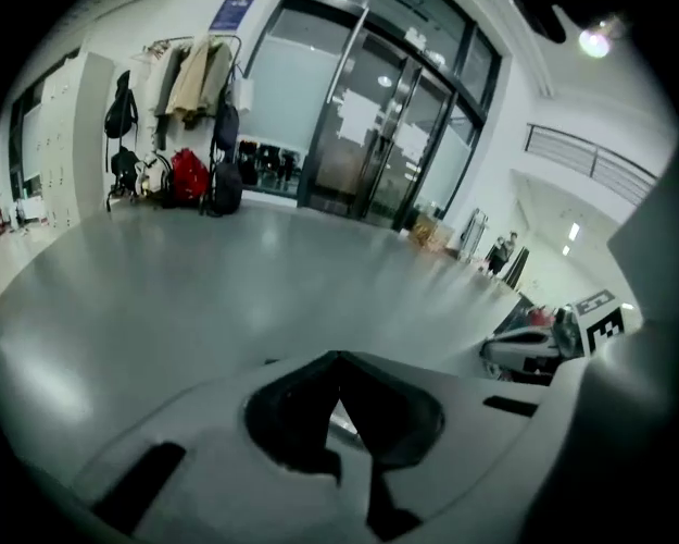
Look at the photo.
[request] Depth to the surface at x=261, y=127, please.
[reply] 1.36 m
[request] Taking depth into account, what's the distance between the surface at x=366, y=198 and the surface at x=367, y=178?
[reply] 0.28 m
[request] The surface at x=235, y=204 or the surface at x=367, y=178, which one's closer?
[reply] the surface at x=235, y=204
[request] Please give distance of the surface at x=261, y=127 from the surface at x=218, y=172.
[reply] 0.90 m
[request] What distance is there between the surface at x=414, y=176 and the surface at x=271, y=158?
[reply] 2.10 m
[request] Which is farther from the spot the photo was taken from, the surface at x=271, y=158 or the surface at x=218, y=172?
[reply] the surface at x=271, y=158
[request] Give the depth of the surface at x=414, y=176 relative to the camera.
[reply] 2.24 m
